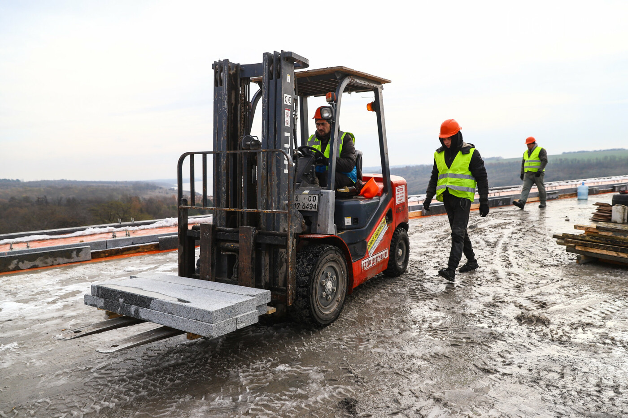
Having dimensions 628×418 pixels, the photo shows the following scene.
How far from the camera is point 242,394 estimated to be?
9.75ft

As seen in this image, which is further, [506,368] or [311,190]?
[311,190]

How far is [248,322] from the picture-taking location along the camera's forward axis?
10.8ft

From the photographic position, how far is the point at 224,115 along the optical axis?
4.19 meters

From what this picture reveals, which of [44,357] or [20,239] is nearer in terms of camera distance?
[44,357]

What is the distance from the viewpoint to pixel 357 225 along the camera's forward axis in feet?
16.0

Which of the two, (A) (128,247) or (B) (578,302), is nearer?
(B) (578,302)

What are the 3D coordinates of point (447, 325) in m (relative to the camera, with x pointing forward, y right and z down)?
(4.27, 1.35, 1.17)

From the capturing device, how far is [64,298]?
5301mm

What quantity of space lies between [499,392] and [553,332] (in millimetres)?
1435

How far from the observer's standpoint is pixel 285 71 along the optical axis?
398 cm

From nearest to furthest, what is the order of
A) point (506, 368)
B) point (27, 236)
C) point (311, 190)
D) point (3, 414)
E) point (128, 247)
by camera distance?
1. point (3, 414)
2. point (506, 368)
3. point (311, 190)
4. point (128, 247)
5. point (27, 236)

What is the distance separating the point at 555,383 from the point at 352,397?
1.50 m

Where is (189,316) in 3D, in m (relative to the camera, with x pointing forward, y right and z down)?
(3.03, -0.89, 0.76)

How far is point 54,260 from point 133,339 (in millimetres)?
5246

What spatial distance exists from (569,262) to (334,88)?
476cm

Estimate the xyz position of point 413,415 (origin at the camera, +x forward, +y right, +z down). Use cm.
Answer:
(272, 64, 132)

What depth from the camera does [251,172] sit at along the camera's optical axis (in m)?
4.27

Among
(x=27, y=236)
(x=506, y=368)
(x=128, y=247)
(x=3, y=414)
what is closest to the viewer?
(x=3, y=414)

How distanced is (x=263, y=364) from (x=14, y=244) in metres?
8.90

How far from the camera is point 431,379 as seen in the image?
10.4ft

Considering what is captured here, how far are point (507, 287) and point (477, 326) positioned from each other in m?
1.64

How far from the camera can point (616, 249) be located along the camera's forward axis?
6258 millimetres
